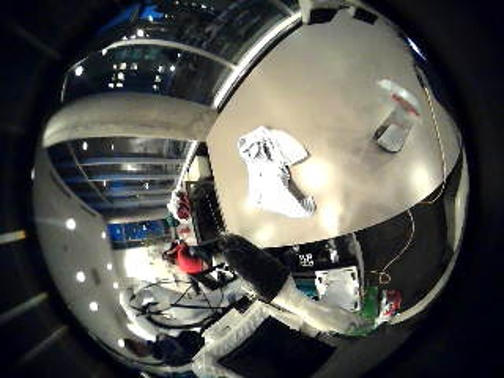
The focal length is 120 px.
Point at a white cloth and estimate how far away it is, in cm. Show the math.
Location: (268, 150)
Edge pixels: (270, 130), (281, 213)
Size in pixels = sqrt((281 - 270)**2 + (213 - 130)**2) = 84 px
Physical size ~ 33.6 cm
Distance = focal length * physical size / size in pixels = 120 * 33.6 / 84 = 48.0 cm
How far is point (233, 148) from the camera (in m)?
0.708
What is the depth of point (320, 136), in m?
0.357
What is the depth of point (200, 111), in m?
1.512
